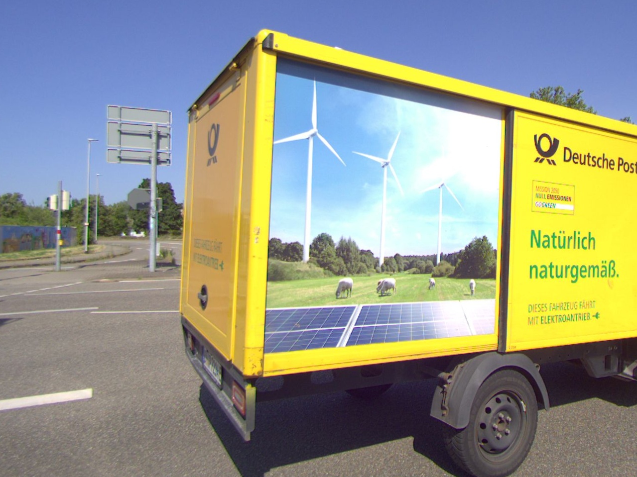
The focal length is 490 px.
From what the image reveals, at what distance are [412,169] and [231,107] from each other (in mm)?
973

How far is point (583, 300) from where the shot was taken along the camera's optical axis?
3.08 meters

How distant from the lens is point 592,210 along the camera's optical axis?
311cm

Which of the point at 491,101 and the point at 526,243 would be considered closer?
the point at 491,101

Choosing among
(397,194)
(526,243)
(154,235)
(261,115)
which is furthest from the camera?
(526,243)

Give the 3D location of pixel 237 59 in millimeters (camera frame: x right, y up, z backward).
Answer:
(-348, 753, -2178)

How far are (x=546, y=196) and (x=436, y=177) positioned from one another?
0.86m

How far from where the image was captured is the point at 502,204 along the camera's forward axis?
2.77 metres

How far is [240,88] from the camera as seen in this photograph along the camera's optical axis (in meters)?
2.19

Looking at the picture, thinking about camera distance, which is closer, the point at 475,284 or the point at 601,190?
the point at 475,284

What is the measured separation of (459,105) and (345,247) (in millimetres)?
1002

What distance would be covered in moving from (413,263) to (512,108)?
3.56ft

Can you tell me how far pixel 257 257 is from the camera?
2226 mm

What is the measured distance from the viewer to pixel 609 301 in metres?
3.22

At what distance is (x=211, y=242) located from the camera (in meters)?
2.15

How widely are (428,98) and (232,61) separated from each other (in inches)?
38.8

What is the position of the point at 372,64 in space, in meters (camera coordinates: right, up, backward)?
(0.26, 0.82, -2.36)

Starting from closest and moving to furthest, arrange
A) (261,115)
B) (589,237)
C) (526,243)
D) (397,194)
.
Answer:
(261,115) → (397,194) → (526,243) → (589,237)

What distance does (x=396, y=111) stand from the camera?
250 cm

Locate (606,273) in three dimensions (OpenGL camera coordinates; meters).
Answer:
(1.99, -0.24, -3.17)

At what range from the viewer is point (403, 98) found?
2.52 metres

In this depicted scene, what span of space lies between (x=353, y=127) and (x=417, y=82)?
1.37ft

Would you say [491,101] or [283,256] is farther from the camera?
[491,101]
